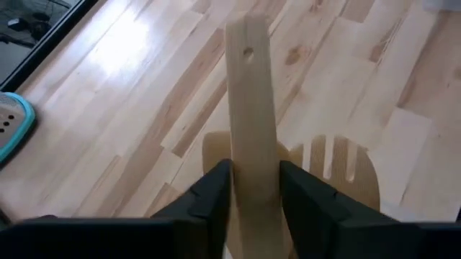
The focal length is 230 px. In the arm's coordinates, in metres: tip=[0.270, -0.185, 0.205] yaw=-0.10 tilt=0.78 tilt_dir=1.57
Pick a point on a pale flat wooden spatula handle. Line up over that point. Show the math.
Pale flat wooden spatula handle: at (248, 101)
Going straight down, the gripper lands at: (253, 172)
Gap right in the picture ≈ -0.001 m
Gap up in the picture ≈ 0.027 m
Picture right, in the arm's axes = (cos(yaw), sin(yaw)) = (cos(-0.10), sin(-0.10)) = (0.995, -0.100)
Picture up, in the arm's axes = (-sin(yaw), cos(yaw)) = (0.100, 0.995)
Move = gap right · picture right + gap up · picture up = -0.001 · (0.995, -0.100) + 0.027 · (0.100, 0.995) = (0.002, 0.027) m
New position = tip + move = (0.270, -0.185) + (0.002, 0.027) = (0.272, -0.158) m
Length of the move = √(0.002² + 0.027²) = 0.027 m
Lined up before the move (within 0.02 m)? 0.027 ≥ 0.02, so no
